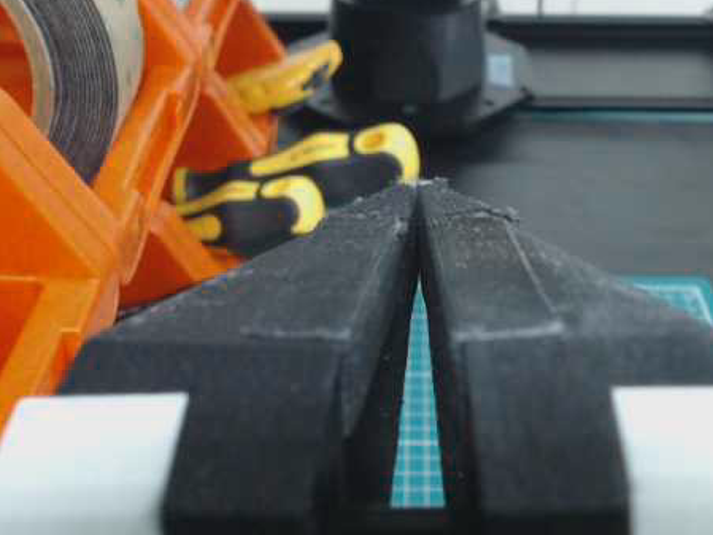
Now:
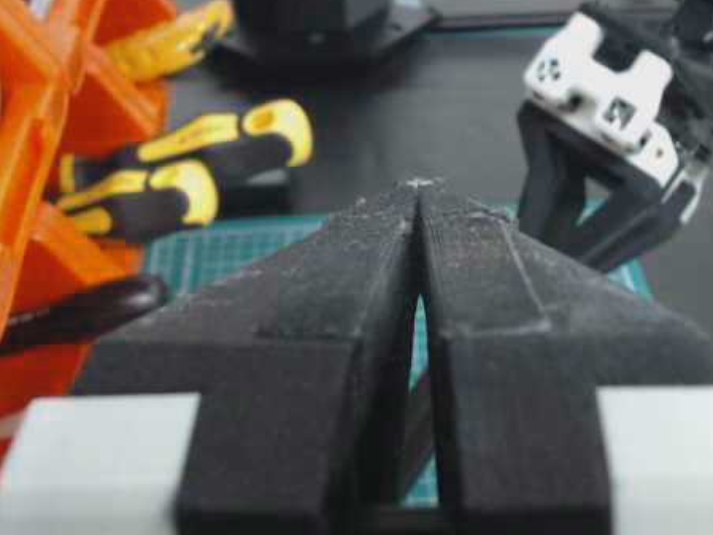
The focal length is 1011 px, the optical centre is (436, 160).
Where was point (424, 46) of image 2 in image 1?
[515, 124]
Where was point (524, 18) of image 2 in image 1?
[614, 102]
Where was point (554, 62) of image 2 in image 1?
moved
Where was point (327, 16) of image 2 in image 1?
[424, 83]
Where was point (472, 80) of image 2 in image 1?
[562, 155]
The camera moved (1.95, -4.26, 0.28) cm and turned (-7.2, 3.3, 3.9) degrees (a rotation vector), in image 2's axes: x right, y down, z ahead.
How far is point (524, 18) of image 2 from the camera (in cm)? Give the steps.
Same point in image 1: (614, 102)
Lens distortion: small
With the camera's turn undone = (614, 102) rotated by (7.2, -3.3, -3.9) degrees = (548, -36)
Disparity in y = -36 - 18 = -54 px
Pixels from centre = -36 - 160 = -196 px
Depth = (focal length · move down - pixels from centre · move ahead) / disparity = (1011 · (-4.26) - (-196) · 0.28) / (-54) = (-4306.86 - (-54.88)) / (-54) = -4251.98 / (-54) = 78.7 cm
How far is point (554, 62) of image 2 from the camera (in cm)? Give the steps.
Same point in image 1: it moved, so can't triangulate
Estimated depth ≈ 33.8 cm
